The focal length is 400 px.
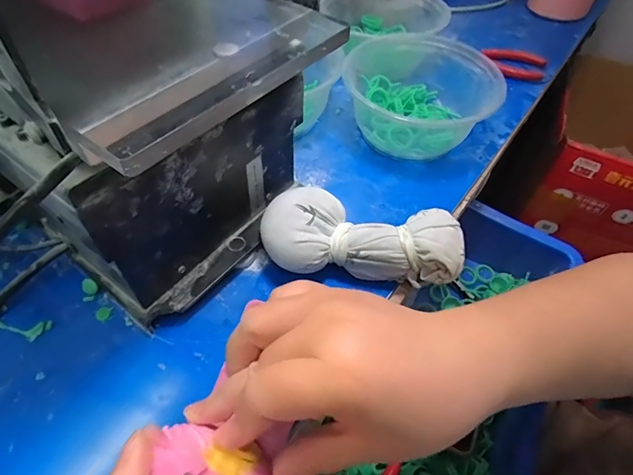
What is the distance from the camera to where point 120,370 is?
0.24 meters

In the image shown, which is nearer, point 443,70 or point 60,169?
point 60,169

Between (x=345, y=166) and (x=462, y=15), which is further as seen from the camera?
(x=462, y=15)

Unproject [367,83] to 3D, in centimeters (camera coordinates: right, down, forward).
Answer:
(4.7, -14.4, 37.9)

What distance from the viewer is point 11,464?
0.21 metres

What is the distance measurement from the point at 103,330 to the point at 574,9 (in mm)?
747

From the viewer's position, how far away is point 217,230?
0.897ft

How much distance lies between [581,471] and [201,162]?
0.39m

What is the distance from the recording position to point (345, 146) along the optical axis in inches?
14.96

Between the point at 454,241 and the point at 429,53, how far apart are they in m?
0.21

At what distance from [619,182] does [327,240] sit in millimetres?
469

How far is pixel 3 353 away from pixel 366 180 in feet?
0.94

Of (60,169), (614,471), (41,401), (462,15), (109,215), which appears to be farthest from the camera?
(462,15)

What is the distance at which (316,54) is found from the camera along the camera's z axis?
19.9cm

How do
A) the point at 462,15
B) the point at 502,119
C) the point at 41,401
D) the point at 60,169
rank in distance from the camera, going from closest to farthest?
1. the point at 60,169
2. the point at 41,401
3. the point at 502,119
4. the point at 462,15

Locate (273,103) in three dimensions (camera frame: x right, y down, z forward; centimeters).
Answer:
(-2.6, -8.2, 24.5)

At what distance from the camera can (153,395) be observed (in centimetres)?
23.6

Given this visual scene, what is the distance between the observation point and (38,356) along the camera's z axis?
0.24 meters

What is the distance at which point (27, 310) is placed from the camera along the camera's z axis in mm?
263

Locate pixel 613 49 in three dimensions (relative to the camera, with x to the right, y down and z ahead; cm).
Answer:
(59.0, -37.3, 82.1)

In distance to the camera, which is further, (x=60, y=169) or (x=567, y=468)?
(x=567, y=468)

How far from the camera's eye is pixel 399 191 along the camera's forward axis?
13.63 inches
